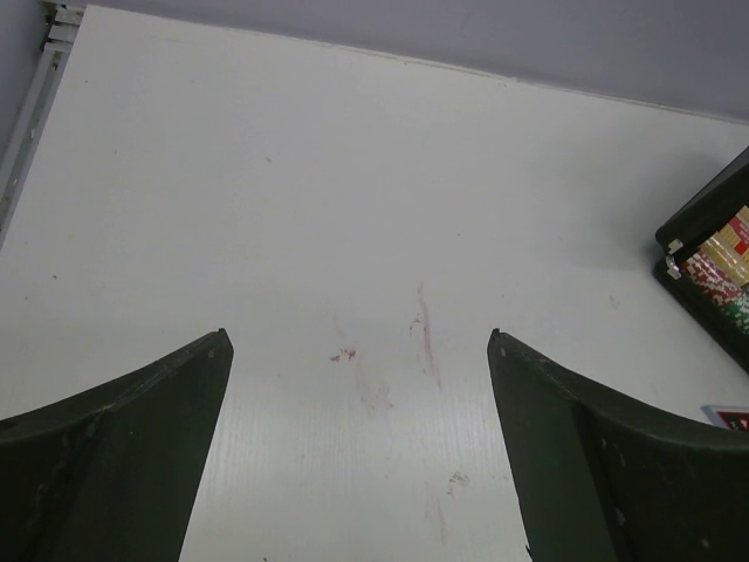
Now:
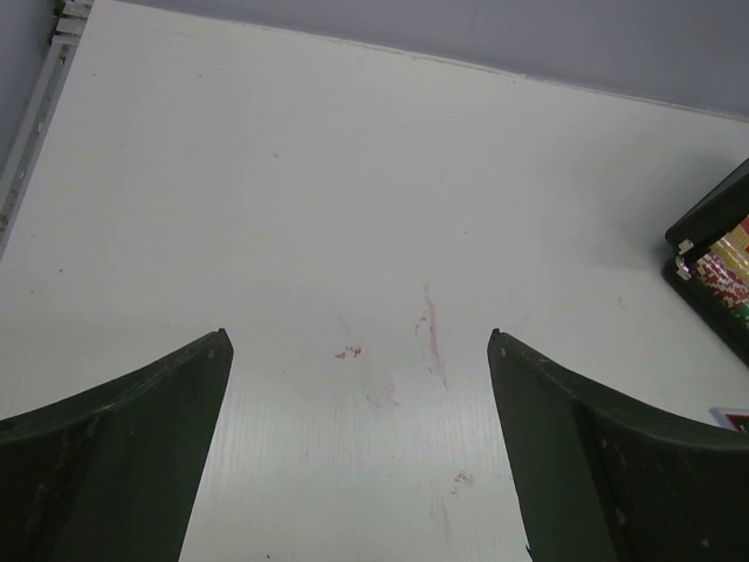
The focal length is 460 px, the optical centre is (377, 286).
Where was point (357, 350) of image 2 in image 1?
[351, 353]
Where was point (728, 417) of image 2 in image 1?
[719, 414]
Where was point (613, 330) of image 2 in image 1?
[606, 330]
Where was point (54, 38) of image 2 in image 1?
[46, 45]
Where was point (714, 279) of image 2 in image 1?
[704, 278]
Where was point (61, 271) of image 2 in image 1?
[55, 276]
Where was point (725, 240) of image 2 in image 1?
[714, 239]
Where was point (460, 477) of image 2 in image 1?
[455, 477]
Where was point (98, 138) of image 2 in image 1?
[92, 144]
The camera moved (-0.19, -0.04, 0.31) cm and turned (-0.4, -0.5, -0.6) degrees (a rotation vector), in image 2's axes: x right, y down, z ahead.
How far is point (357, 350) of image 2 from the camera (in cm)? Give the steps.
In image 1: (351, 353)
Lens distortion: small
Corrected for the turn = (351, 353) rotated by (0.4, 0.5, 0.6) degrees = (354, 349)
Shift in x = 354 - 357 = -3 px, too small to triangulate
Estimated depth ≈ 43.3 cm
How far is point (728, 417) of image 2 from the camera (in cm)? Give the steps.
In image 1: (719, 414)
Lens distortion: small
Corrected for the turn = (719, 414) rotated by (0.4, 0.5, 0.6) degrees = (723, 415)
Shift in x = 723 - 728 = -5 px, too small to triangulate
Estimated depth ≈ 49.1 cm
